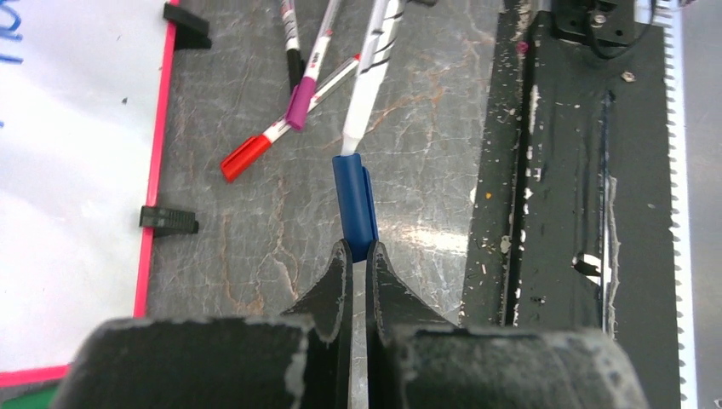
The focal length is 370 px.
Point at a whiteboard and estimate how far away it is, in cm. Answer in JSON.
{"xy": [83, 47], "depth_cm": 22.3}
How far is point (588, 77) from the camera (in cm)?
30.7
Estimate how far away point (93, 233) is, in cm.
20.9
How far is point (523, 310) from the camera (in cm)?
25.4
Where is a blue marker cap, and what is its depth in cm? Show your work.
Pixel: (354, 192)
Edge pixels: (349, 156), (364, 259)
Size in the image = sqrt((364 - 349)**2 + (259 - 156)**2) = 104 px
Physical size ~ 4.0 cm
Distance from the camera = focal length * physical size / size in the image = 370 * 4.0 / 104 = 14.2 cm
